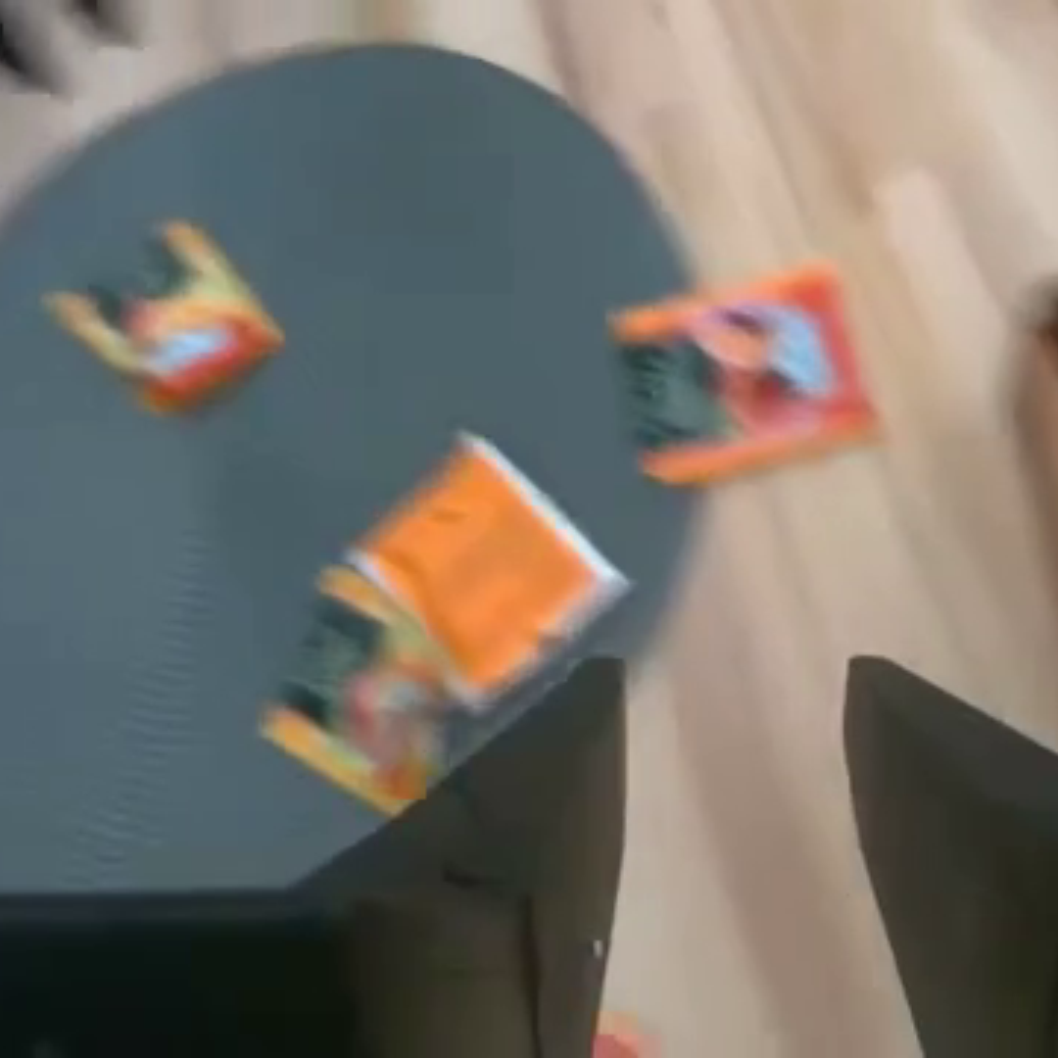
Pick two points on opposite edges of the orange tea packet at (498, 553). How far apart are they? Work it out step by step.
Actual span ≈ 5.9 cm
Edges: (423, 624), (550, 506)
Span in pixels = √((550 - 423)² + (624 - 506)²) = 173 px
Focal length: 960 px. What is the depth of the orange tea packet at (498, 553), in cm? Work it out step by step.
Depth = focal length · actual span / span in pixels = 960 · 5.9 / 173 = 32.7 cm
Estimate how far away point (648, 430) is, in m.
0.327
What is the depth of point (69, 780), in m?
0.346
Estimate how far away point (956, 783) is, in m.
0.076
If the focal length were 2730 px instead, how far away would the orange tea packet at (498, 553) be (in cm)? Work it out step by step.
Depth = focal length · actual span / span in pixels = 2730 · 5.9 / 173 = 93.1 cm
